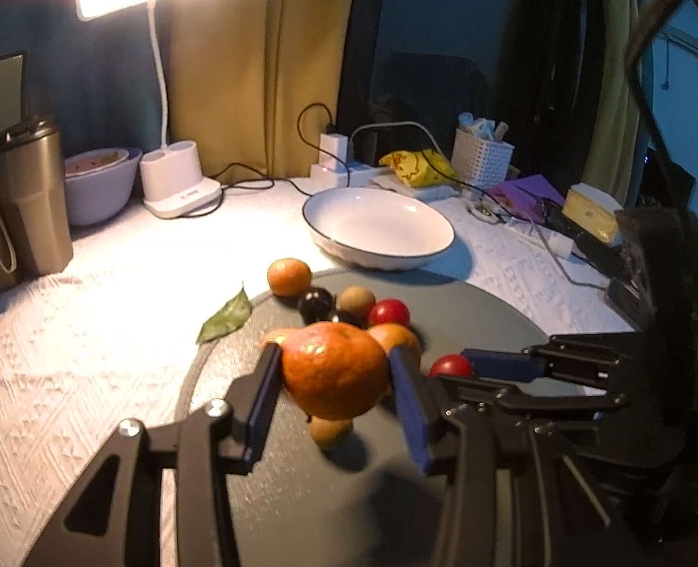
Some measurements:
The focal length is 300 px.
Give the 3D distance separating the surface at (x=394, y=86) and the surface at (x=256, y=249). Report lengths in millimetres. 500
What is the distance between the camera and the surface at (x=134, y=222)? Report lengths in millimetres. 313
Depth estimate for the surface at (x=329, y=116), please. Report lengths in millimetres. 442
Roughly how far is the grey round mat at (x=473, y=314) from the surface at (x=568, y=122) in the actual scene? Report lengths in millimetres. 1011
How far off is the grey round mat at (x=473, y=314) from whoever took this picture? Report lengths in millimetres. 263
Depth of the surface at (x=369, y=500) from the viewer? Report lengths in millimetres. 130
